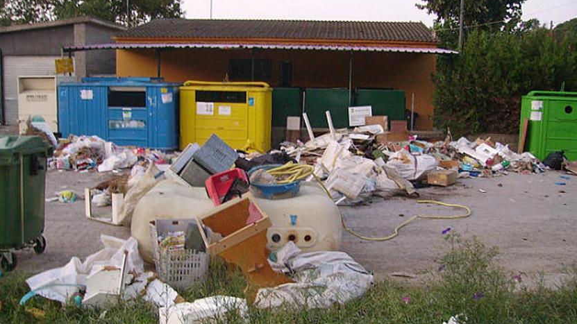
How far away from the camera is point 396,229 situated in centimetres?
755

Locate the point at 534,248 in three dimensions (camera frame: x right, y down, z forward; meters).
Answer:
(2.67, 0.94, 6.83)

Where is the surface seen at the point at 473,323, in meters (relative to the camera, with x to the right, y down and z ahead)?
(1.24, 1.09, 4.23)

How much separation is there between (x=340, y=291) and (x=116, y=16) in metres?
34.1

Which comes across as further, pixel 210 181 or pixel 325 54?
pixel 325 54

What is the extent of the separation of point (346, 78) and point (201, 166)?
1397 centimetres

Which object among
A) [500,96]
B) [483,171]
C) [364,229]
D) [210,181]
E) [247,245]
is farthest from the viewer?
[500,96]

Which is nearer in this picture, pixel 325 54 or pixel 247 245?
pixel 247 245

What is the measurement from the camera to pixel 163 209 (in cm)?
586

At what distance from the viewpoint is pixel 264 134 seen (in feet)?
44.6

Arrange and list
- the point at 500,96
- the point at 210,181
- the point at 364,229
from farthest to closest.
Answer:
the point at 500,96 → the point at 364,229 → the point at 210,181

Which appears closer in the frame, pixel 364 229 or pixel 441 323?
pixel 441 323

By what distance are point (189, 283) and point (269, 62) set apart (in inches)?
641

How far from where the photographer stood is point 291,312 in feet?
14.3

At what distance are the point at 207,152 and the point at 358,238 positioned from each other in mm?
2014

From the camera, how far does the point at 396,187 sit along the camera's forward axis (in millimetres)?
9723

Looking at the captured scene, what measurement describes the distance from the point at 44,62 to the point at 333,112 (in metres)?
11.3

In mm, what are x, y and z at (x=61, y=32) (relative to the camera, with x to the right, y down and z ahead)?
(-7517, -4276, 20915)

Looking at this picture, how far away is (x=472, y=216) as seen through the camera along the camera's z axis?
8.48 m

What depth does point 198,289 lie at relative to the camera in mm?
5012

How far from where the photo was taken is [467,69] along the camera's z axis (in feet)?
49.0

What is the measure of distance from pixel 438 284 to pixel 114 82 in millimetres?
10252

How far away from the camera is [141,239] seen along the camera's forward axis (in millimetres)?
5781
